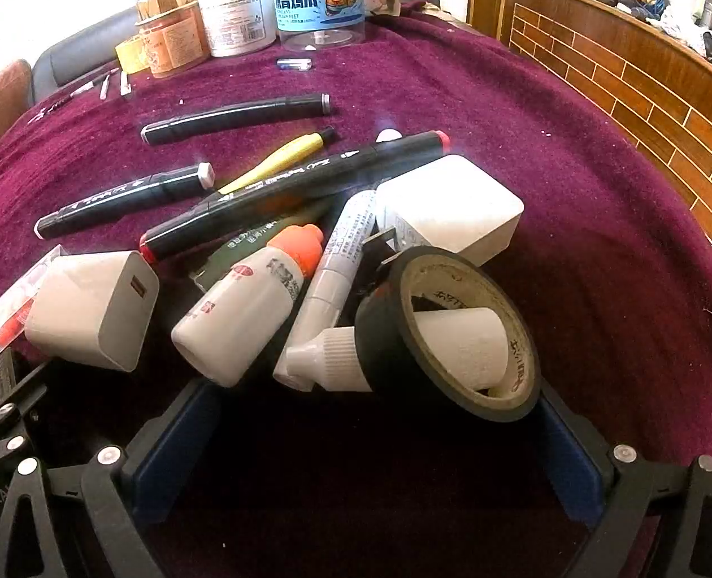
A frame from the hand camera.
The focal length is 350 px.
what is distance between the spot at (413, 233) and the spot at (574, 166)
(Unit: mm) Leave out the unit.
142
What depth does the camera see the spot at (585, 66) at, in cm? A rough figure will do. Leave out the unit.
61
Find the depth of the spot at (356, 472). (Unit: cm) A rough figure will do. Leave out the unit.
10
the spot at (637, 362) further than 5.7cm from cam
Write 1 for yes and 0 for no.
1
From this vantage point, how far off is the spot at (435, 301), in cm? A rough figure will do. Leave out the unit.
11
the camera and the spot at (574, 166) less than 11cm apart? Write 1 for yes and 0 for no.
0
